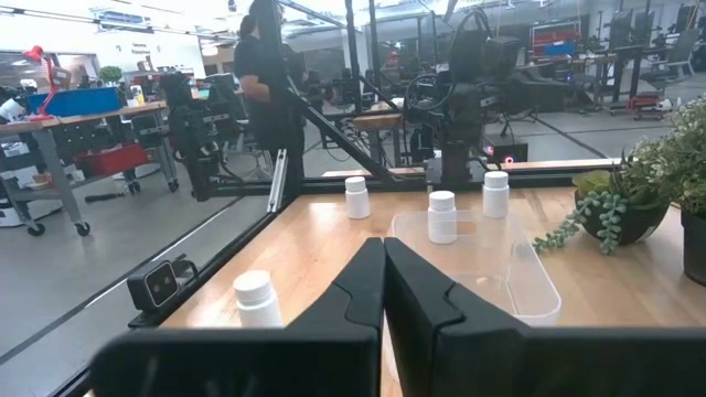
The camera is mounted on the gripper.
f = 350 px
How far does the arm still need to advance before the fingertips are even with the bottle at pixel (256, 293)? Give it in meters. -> 0.19
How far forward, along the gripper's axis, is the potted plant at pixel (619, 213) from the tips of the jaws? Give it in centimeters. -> 30
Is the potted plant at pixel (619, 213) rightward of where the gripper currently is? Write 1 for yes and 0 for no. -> 1
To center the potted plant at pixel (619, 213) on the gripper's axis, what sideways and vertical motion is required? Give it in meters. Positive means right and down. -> (0.31, 0.11)
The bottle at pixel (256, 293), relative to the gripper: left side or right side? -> left
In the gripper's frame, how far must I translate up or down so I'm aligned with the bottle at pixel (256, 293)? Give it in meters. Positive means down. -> 0.15
